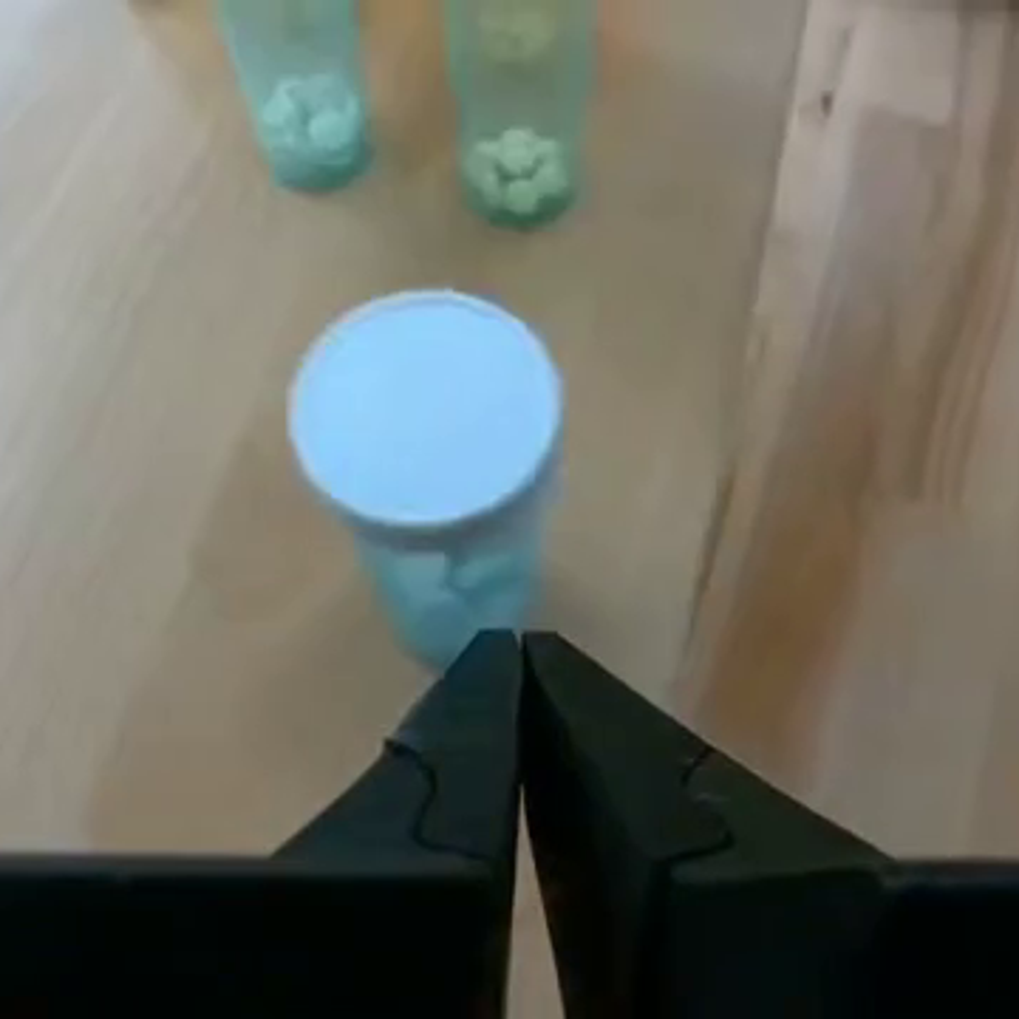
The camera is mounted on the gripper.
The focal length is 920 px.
Range to the white cap? No need to be exact. Answer: Around 0.09m
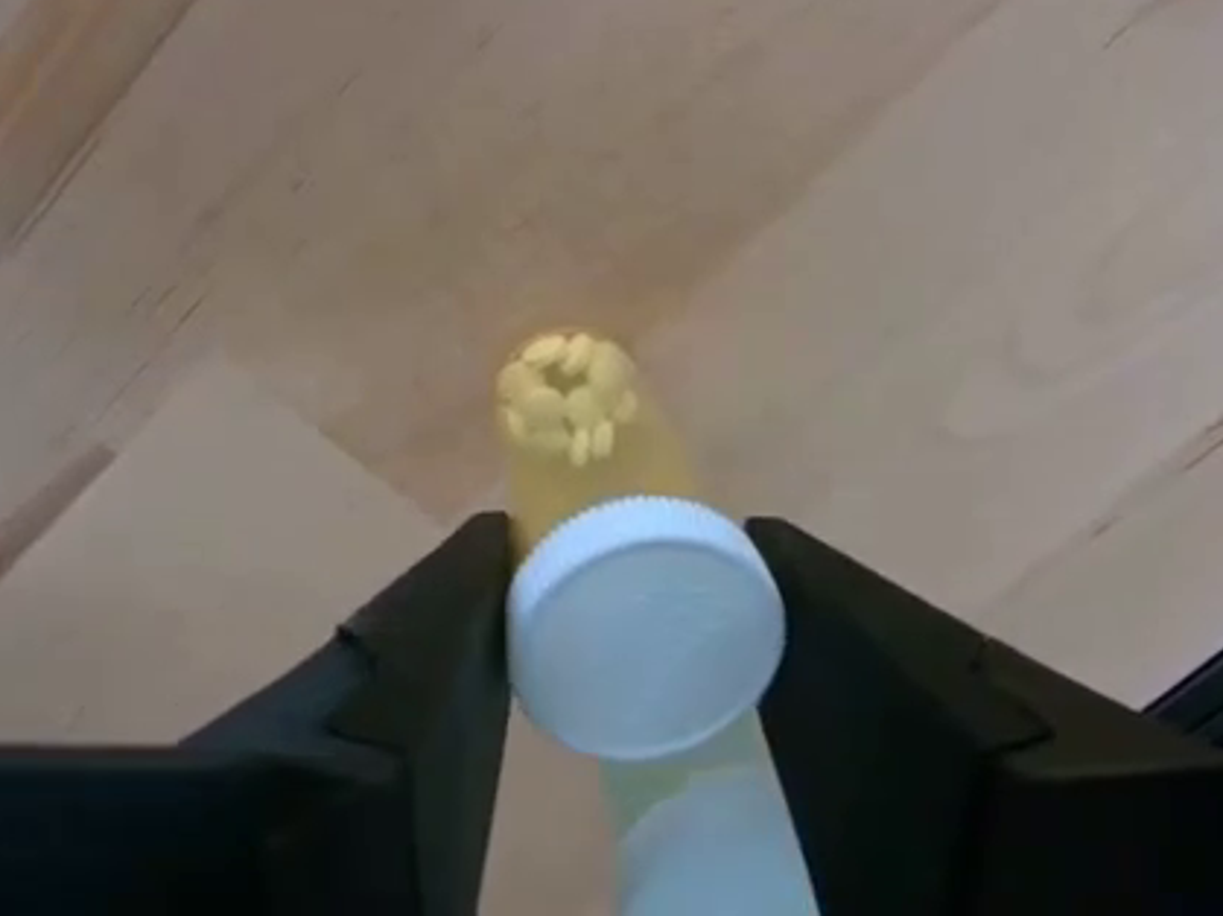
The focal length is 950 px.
Range to the white cap at pixel [646, 611]? No need to be exact. Answer: Around 0.09m
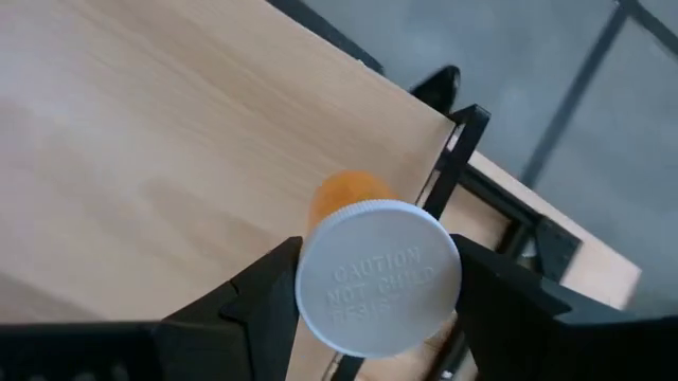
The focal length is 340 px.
Range to the white cap? No need to be exact. Answer: Around 0.09m
